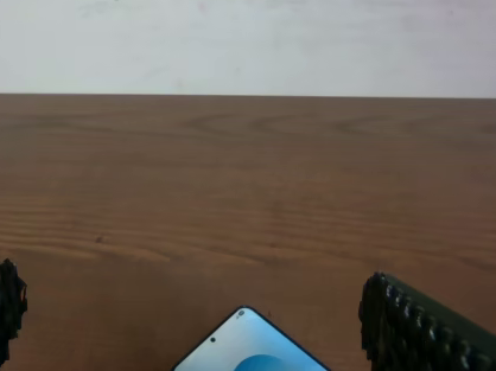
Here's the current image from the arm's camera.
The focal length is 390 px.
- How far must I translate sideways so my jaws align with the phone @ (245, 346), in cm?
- 3.5 cm right, approximately.
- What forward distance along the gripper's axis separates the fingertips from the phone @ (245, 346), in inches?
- About 3.8 in along the axis.
